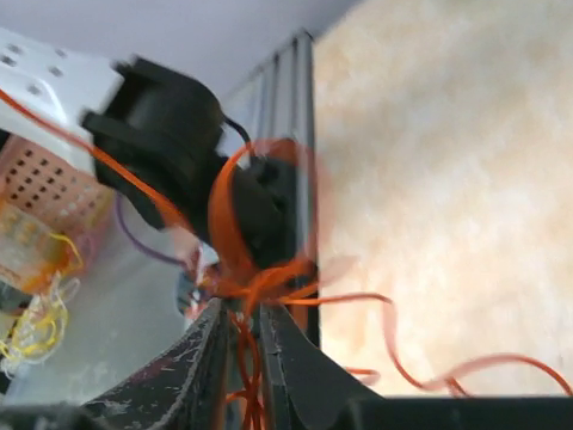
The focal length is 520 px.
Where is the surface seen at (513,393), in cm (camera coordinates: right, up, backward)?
(9.2, -7.2, -20.9)

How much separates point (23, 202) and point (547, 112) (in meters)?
0.705

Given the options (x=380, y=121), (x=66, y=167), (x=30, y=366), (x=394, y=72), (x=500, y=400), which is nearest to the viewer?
(x=500, y=400)

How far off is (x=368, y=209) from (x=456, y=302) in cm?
10.6

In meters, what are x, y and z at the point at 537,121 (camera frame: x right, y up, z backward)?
(0.132, 0.049, -0.279)

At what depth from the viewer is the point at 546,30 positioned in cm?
31.5

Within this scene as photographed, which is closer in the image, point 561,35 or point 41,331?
point 561,35

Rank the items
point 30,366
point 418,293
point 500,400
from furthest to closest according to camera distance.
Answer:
point 30,366 → point 418,293 → point 500,400

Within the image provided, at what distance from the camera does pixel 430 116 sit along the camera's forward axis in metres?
0.348

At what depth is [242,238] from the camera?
15.27 inches

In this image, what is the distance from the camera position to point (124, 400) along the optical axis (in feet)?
0.243

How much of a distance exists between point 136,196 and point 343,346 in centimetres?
16.6

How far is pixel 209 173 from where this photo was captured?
0.358 m

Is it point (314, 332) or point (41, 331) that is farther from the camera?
point (41, 331)

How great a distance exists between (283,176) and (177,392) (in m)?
0.357

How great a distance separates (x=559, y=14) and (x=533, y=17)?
19mm

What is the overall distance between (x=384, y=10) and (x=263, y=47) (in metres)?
0.186

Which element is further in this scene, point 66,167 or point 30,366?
point 66,167

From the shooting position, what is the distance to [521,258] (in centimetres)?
23.8

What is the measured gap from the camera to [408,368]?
0.807ft

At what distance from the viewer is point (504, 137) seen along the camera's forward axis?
0.952 ft

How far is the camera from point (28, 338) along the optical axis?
2.126ft

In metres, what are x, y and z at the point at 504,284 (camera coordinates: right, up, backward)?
(0.098, -0.032, -0.237)
